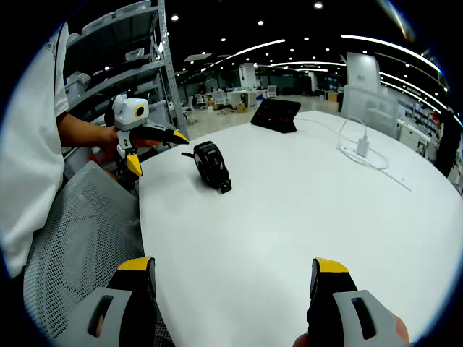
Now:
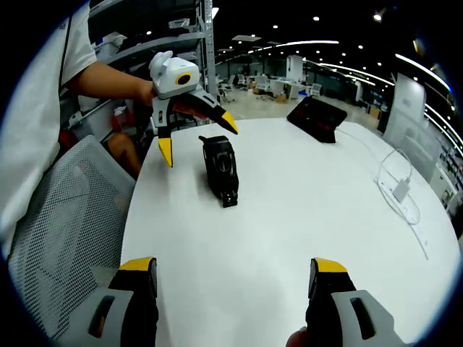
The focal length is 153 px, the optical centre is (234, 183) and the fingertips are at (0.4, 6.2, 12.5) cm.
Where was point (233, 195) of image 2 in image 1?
[227, 182]
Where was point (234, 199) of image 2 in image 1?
[228, 185]
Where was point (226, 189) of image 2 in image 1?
[220, 180]
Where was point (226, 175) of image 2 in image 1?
[218, 169]
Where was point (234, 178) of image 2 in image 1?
[224, 170]
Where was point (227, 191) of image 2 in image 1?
[221, 181]
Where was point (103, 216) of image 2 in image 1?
[115, 231]
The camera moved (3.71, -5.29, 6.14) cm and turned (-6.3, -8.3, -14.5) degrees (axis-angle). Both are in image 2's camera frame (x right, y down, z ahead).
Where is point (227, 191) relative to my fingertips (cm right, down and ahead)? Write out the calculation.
In image 1: (221, 181)
Lens distortion: small
Without the rotation = (221, 181) rotated by (6.3, 8.3, 14.5) degrees = (246, 164)
Shift in y = 164 - 191 = -27 px
Pixels from centre = 164 - 183 = -19 px
Depth = (focal length * move down - pixels from centre * move ahead) / shift = (153 * (-5.29) - (-19) * 6.14) / (-27) = (-809.37 - (-116.66)) / (-27) = -692.71 / (-27) = 25.7 cm
Right of the camera = (x - centre x) * depth / focal length = (227 - 234) * 25.7 / 153 = -1.2 cm
Down from the camera = (y - centre y) * depth / focal length = (191 - 183) * 25.7 / 153 = 1.3 cm
From the fingertips = (right, down, depth) - fingertips = (-1.2, 1.3, 25.7) - (0.4, 6.2, 12.5) = (-1.6, -4.9, 13.2) cm
Between the fingers? no
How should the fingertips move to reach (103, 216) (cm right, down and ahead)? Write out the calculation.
In image 1: (115, 231)
Lens distortion: too large to triangulate
Estimated depth ≈ 20.9 cm
Right of the camera ≈ -24.9 cm
Down from the camera ≈ 6.3 cm
From the fingertips = (right, down, depth) - fingertips = (-24.9, 6.3, 20.9) - (0.4, 6.2, 12.5) = (-25.3, 0.1, 8.4) cm
Between the fingers? no
